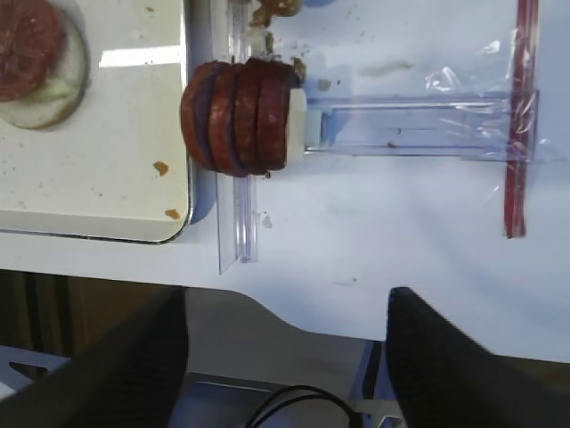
> Tell me how far the end effector's fingertips are from the red strip.
1) 19.7 centimetres 2) 32.6 centimetres
1) 19.7 centimetres
